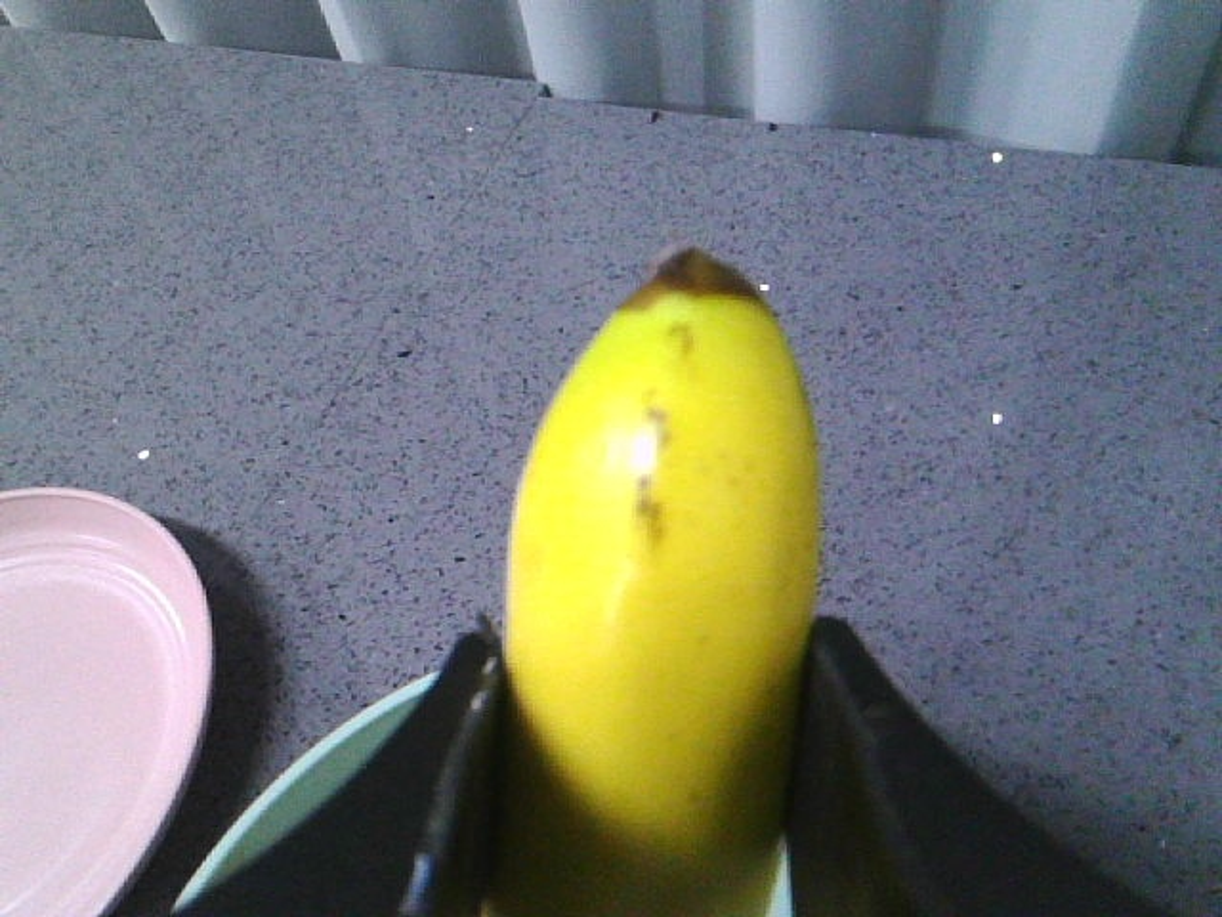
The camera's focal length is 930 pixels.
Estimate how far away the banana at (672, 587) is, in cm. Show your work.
True span ≈ 3.1 cm
Opposite edges: (509, 577), (812, 597)
Span in pixels = √((812 - 509)² + (597 - 577)²) = 304 px
Depth = focal length × true span / span in pixels = 930 × 3.1 / 304 = 9.5 cm
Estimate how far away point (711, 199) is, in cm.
45.9
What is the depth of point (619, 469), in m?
0.088
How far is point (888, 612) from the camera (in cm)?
31.9
